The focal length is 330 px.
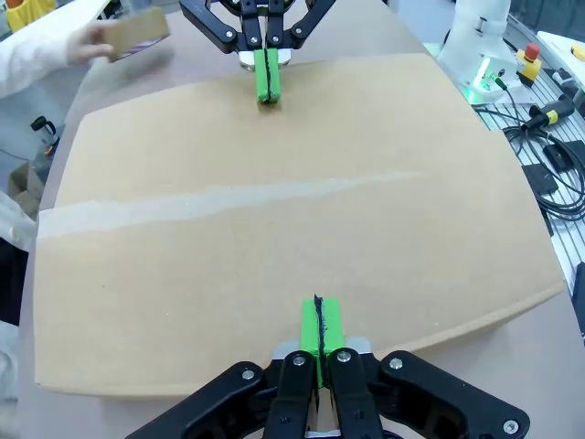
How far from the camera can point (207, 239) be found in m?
0.179

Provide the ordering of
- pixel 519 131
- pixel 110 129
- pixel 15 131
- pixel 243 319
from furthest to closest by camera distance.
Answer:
pixel 15 131, pixel 519 131, pixel 110 129, pixel 243 319

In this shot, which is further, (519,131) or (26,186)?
(26,186)

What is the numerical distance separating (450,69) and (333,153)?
59.4 cm

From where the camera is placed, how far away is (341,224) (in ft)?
0.590

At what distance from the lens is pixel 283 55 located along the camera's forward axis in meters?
0.225

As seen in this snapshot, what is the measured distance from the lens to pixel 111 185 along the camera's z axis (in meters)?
0.204

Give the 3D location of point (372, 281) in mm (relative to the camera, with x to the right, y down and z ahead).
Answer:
(42, 30, 164)

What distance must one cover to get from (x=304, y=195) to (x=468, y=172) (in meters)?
0.109

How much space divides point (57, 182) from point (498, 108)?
81.8cm

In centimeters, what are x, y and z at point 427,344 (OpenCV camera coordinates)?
(6.8, 6.0, 14.8)

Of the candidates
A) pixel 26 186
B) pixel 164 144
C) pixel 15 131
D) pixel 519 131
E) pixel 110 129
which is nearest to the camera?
pixel 164 144

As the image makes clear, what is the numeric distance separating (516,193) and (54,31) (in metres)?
1.168

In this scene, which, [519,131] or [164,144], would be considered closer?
[164,144]

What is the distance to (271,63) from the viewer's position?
0.222m

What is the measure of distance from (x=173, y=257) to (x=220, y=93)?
0.490 feet

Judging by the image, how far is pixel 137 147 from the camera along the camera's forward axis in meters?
0.221

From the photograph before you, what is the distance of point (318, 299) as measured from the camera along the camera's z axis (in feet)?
0.461

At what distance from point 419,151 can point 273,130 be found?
0.101 metres

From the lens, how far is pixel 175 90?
10.39 inches

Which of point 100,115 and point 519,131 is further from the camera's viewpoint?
point 519,131

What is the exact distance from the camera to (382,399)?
0.097 m

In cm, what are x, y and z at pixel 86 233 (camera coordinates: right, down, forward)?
(-13.0, 0.7, 18.4)
